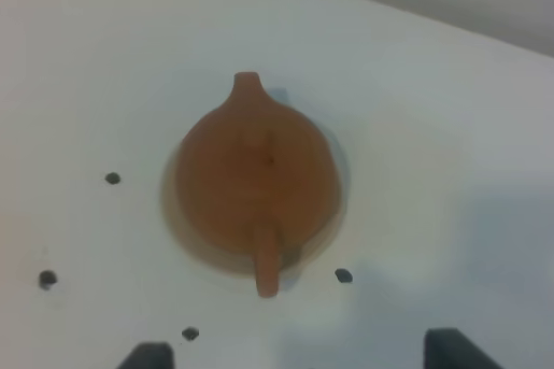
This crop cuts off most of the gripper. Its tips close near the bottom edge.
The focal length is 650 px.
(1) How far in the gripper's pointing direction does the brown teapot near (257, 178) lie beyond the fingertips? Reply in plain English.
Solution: That'd be 24.6 centimeters.
